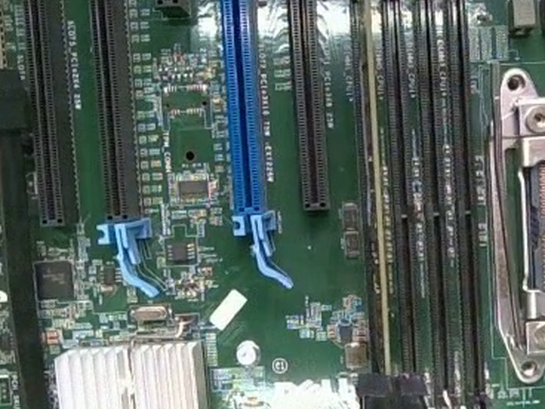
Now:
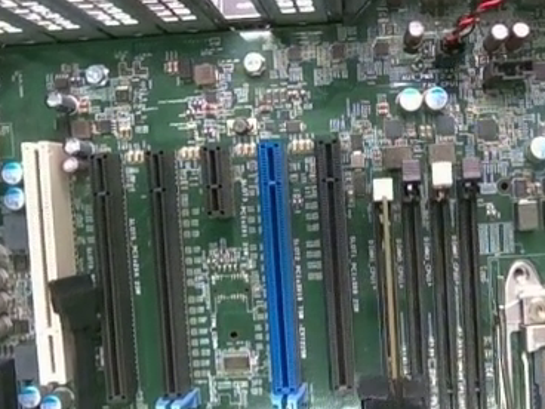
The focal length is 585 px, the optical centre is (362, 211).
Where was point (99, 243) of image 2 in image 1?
[30, 40]
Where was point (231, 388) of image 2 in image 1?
[187, 218]
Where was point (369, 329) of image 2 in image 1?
[345, 148]
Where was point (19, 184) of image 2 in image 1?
out of view
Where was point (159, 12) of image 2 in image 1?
out of view
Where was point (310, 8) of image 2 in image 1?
out of view
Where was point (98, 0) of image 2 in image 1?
out of view
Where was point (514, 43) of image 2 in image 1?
out of view
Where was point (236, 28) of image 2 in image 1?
out of view
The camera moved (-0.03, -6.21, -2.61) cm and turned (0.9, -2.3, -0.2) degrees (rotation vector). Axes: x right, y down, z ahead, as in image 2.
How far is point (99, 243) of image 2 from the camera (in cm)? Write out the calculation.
Same point in image 1: (30, 40)
Lens distortion: small
With the camera's turn undone = (30, 40) rotated by (-0.9, 2.3, 0.2) degrees = (62, 52)
Disparity in y = 52 - 243 = -191 px
Pixels from centre = 52 - 211 = -159 px
Depth = (focal length * move down - pixels from centre * move ahead) / disparity = (585 * (-6.21) - (-159) * (-2.61)) / (-191) = (-3632.85 - 414.99) / (-191) = -4047.84 / (-191) = 21.2 cm
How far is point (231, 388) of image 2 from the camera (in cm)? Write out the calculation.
Same point in image 1: (187, 218)
Lens distortion: small
With the camera's turn undone = (187, 218) rotated by (-0.9, 2.3, 0.2) degrees = (212, 227)
Disparity in y = 227 - 388 = -161 px
Pixels from centre = 227 - 211 = 16 px
Depth = (focal length * move down - pixels from centre * move ahead) / disparity = (585 * (-6.21) - 16 * (-2.61)) / (-161) = (-3632.85 - (-41.76)) / (-161) = -3591.09 / (-161) = 22.3 cm
